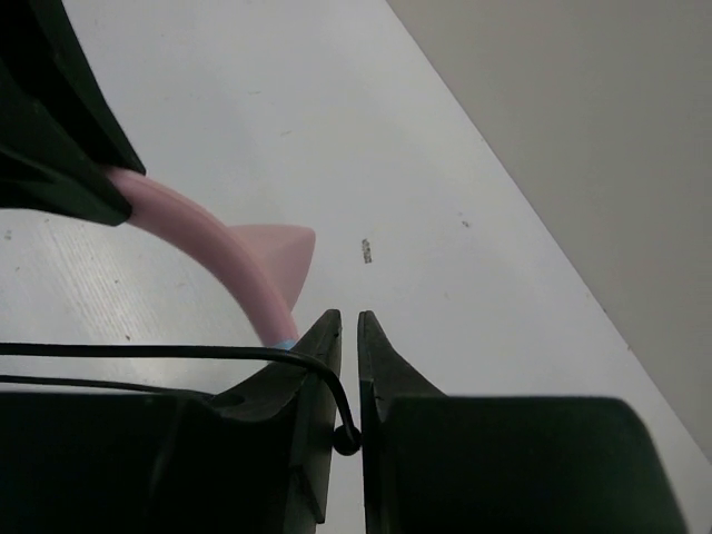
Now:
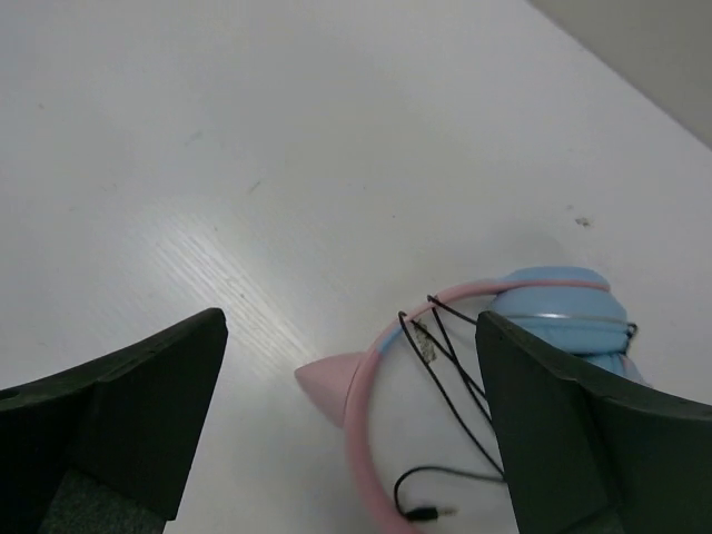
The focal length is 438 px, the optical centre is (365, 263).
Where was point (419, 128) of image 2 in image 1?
[388, 141]
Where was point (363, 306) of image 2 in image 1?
[335, 219]
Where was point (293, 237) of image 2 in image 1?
[303, 167]
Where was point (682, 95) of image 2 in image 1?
[528, 179]
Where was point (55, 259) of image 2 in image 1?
[151, 121]
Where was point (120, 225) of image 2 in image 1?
[199, 119]
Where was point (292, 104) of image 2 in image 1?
[319, 99]
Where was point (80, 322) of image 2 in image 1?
[159, 161]
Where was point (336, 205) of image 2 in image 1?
[332, 161]
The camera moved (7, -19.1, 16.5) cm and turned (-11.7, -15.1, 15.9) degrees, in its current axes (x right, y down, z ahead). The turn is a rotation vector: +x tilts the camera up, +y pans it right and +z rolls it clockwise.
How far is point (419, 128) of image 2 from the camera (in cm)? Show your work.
Same point in image 1: (388, 141)
Lens distortion: small
With the camera's turn undone = (388, 141) rotated by (11.7, 15.1, -15.9) degrees = (461, 11)
Shift in y = 11 - 128 = -117 px
Pixels from centre = 11 - 263 = -252 px
Depth = (focal length * move down - pixels from centre * move ahead) / shift = (438 * (-19.1) - (-252) * 16.5) / (-117) = (-8365.8 - (-4158)) / (-117) = -4207.8 / (-117) = 36.0 cm
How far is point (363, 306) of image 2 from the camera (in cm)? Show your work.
Same point in image 1: (335, 219)
Lens distortion: small
With the camera's turn undone = (335, 219) rotated by (11.7, 15.1, -15.9) degrees = (427, 119)
Shift in y = 119 - 306 = -187 px
Pixels from centre = 119 - 263 = -144 px
Depth = (focal length * move down - pixels from centre * move ahead) / shift = (438 * (-19.1) - (-144) * 16.5) / (-187) = (-8365.8 - (-2376)) / (-187) = -5989.8 / (-187) = 32.0 cm
